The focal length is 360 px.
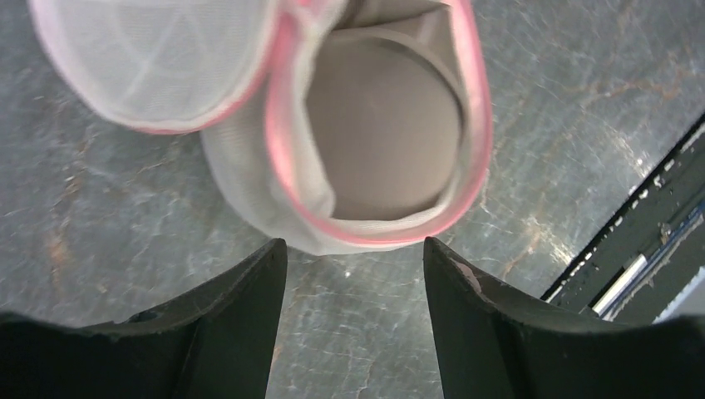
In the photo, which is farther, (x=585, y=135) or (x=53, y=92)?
(x=585, y=135)

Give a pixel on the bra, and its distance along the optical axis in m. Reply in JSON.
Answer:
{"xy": [382, 141], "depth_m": 0.207}

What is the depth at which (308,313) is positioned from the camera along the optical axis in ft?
0.933

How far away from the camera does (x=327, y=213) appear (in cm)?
20.3

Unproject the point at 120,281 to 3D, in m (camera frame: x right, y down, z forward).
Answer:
(-0.168, 0.057, 0.251)

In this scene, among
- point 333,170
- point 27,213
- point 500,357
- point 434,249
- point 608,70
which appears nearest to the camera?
point 500,357

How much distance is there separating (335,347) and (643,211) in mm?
303

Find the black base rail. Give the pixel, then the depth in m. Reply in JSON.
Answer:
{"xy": [648, 249], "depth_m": 0.335}

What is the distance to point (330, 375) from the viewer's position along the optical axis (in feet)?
0.988

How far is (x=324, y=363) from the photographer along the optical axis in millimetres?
298

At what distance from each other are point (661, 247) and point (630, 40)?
0.632ft

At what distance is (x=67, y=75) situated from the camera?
0.694ft

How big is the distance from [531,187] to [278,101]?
0.726 feet

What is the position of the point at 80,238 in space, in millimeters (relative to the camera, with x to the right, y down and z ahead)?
(-188, 26, 240)

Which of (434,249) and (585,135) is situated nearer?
(434,249)

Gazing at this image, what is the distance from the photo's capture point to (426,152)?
21.2 cm

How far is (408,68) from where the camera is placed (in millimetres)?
197

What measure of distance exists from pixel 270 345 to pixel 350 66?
14.6cm

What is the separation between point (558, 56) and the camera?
27.7cm
